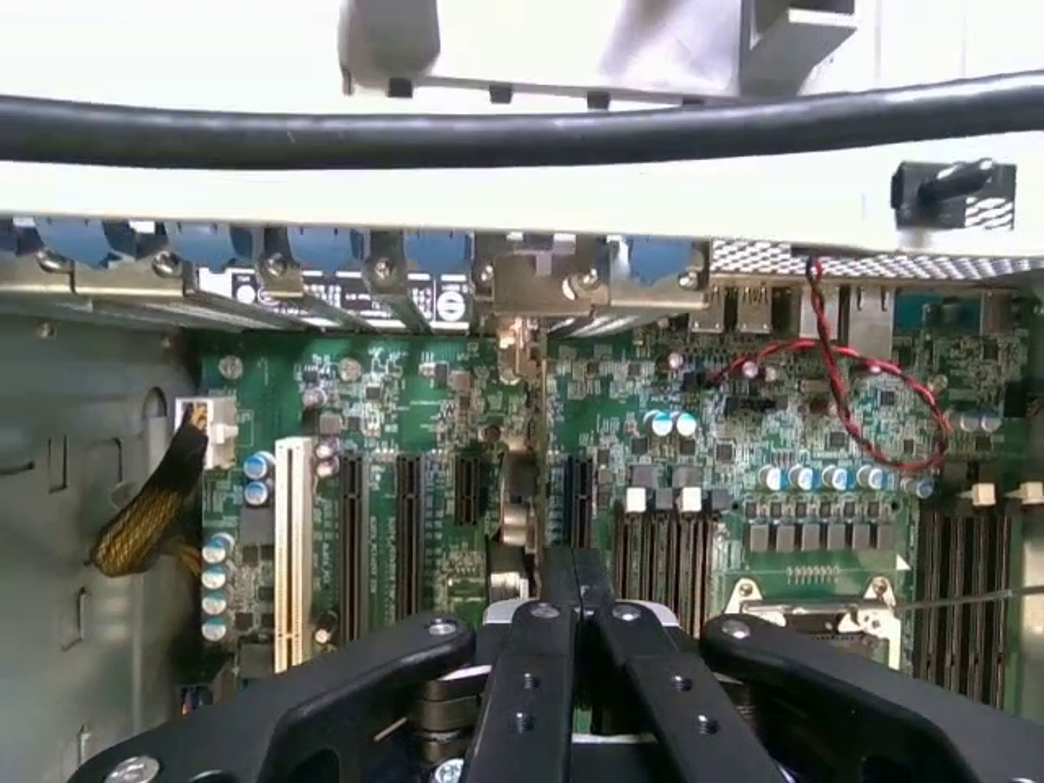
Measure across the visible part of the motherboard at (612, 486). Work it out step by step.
Real size ≈ 31.1 cm
Endpoints: (205, 488), (1017, 486)
Apparent size = √((1017 − 205)² + (488 − 486)²) = 812 px
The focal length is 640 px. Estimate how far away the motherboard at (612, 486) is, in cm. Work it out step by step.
Distance = focal length × real size ÷ apparent size = 640 × 31.1 ÷ 812 = 24.5 cm
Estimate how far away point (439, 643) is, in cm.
10.2
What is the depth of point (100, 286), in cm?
11.9
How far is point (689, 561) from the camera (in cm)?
24.3
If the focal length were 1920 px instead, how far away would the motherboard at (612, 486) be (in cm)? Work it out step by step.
Distance = focal length × real size ÷ apparent size = 1920 × 31.1 ÷ 812 = 73.5 cm
